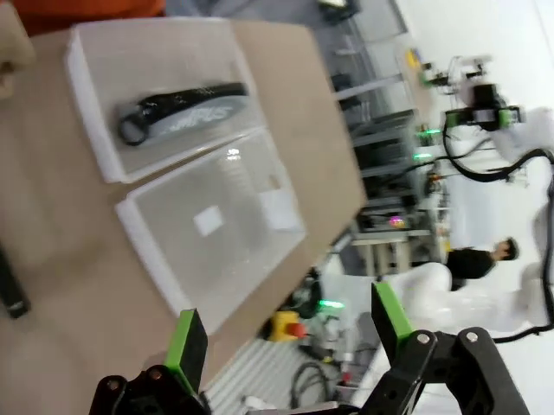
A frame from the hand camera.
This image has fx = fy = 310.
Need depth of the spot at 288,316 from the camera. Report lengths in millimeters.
It's about 773 millimeters away.
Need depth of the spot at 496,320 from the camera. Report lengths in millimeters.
It's about 628 millimeters away.
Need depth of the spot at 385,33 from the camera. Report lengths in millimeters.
It's about 3486 millimeters away.
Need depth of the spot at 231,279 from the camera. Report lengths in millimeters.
It's about 512 millimeters away.
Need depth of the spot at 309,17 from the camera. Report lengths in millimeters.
It's about 2760 millimeters away.
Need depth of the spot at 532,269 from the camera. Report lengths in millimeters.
It's about 582 millimeters away.
